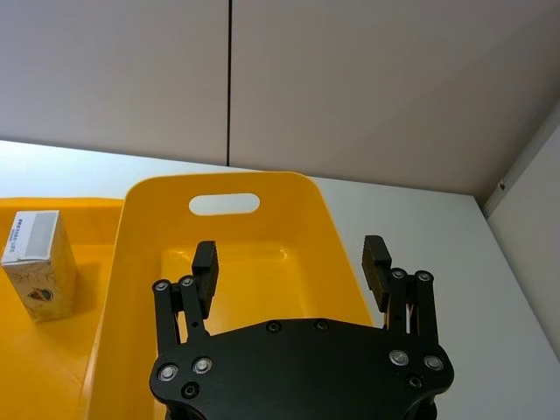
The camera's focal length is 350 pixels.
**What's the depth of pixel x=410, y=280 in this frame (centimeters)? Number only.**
15.3

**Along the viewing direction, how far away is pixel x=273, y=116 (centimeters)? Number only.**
49.7

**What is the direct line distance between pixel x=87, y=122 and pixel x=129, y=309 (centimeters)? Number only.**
34.2

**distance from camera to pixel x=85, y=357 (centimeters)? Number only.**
32.4

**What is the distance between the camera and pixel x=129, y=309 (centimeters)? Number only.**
29.2

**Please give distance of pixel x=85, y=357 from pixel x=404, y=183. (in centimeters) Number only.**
51.4

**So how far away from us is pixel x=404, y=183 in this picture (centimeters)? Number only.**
59.0

